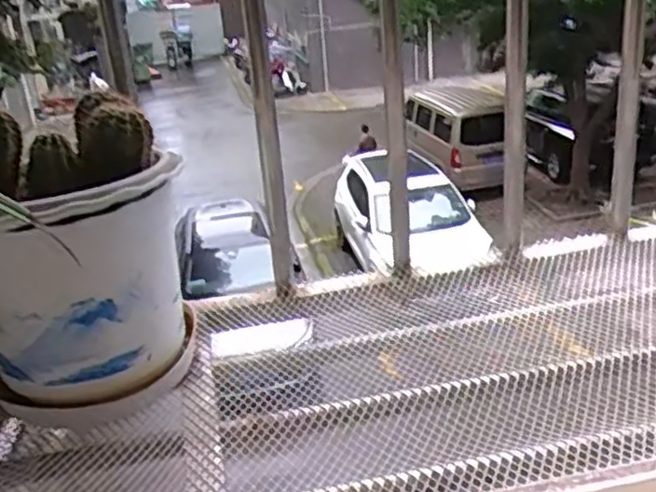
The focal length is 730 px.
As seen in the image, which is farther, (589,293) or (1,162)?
(589,293)

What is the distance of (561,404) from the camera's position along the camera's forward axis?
0.524 m

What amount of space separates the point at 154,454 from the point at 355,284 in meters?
0.274

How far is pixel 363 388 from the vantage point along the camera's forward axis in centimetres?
55.7

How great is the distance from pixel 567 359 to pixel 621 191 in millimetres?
254

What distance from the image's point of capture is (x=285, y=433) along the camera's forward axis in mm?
518

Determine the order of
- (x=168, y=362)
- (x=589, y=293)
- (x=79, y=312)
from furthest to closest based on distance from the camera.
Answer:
1. (x=589, y=293)
2. (x=168, y=362)
3. (x=79, y=312)

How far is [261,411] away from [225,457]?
0.185 ft

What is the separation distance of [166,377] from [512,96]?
406 millimetres

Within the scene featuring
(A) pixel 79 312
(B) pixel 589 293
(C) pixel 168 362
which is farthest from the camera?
(B) pixel 589 293

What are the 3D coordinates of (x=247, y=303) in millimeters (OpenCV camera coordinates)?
(-77, 55, 699)

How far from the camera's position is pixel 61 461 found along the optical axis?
51.1 cm

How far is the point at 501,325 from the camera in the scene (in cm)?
62.4

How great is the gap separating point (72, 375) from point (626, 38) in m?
0.575

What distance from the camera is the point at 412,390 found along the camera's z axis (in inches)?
21.61

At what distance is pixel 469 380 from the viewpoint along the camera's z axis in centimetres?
55.7

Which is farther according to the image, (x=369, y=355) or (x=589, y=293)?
(x=589, y=293)

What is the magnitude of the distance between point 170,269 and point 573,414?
0.313 m

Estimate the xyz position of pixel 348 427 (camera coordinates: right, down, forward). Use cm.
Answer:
(1.5, 13.0, 52.2)

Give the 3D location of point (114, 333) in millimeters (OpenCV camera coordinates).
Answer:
(-150, 61, 510)

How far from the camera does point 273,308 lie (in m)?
0.700

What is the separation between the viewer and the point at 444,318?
64.5 centimetres
